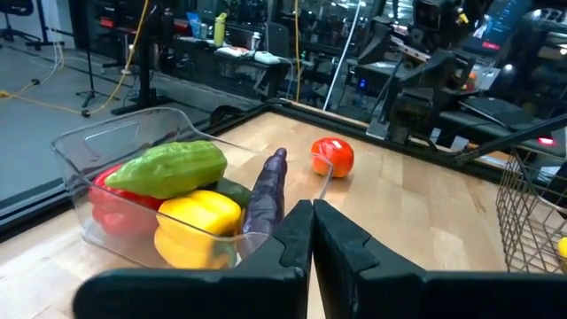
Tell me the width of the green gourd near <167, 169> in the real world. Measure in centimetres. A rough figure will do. 5 cm
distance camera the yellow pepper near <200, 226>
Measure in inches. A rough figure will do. 10 in
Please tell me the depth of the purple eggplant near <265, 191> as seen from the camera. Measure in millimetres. 288 mm
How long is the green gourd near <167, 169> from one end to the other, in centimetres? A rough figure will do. 11 cm
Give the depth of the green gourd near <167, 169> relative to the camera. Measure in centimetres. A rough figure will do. 25 cm
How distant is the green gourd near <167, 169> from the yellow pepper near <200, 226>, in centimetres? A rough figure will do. 6 cm
